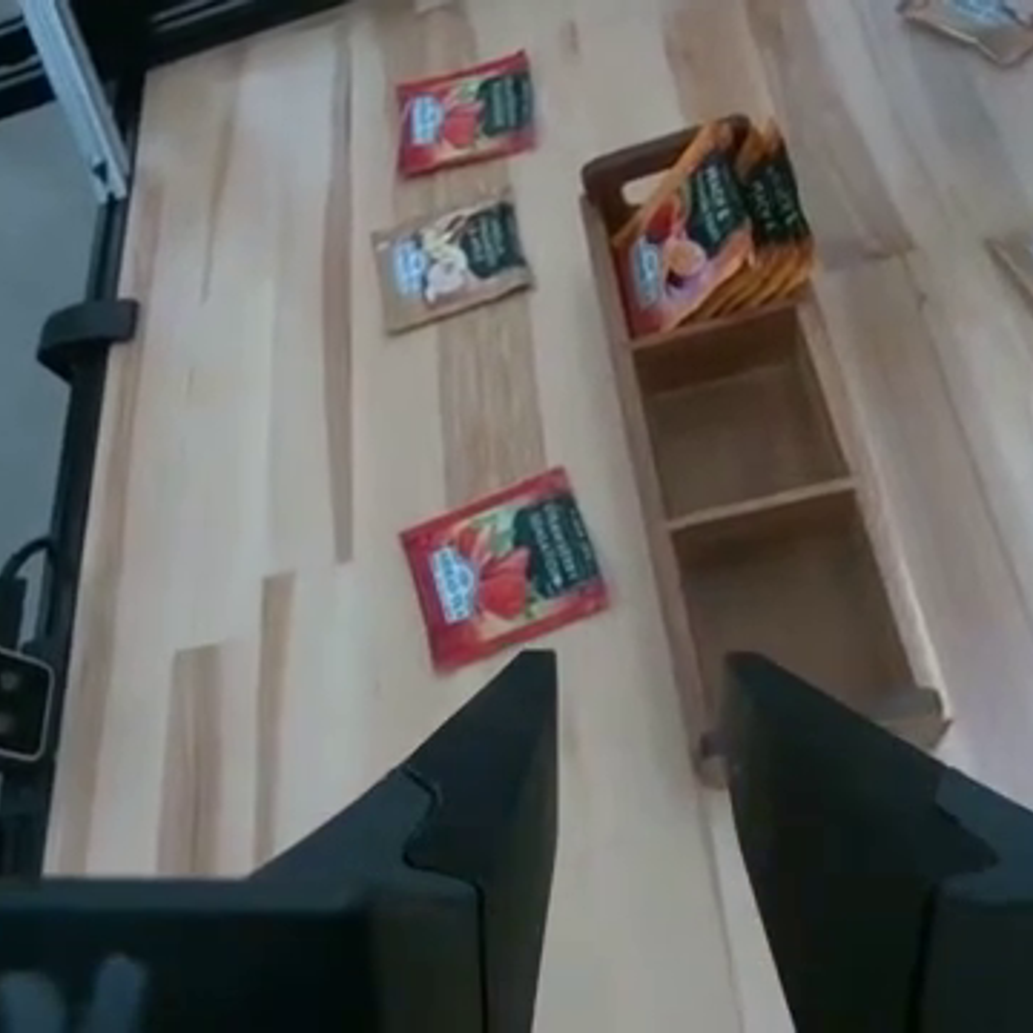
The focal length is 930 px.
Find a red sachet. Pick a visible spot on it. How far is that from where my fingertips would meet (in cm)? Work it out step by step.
Where the fingertips would meet: at (640, 680), depth ≈ 10.9 cm
Red sachet: at (500, 558), depth ≈ 38.1 cm
Ahead = object depth − fingertip depth = 38.1 − 10.9 = 27.2 cm
Right of the fingertips ≈ -3.1 cm
Down from the fingertips ≈ -0.4 cm
Straight-line distance = √(ahead² + right² + down²) = √(27.2² + (-3.1)² + (-0.4)²) = 27.4 cm
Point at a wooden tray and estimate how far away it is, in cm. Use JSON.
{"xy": [761, 549], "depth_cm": 34.2}
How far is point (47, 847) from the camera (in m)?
0.385
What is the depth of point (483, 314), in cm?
44.1
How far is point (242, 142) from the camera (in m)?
0.541
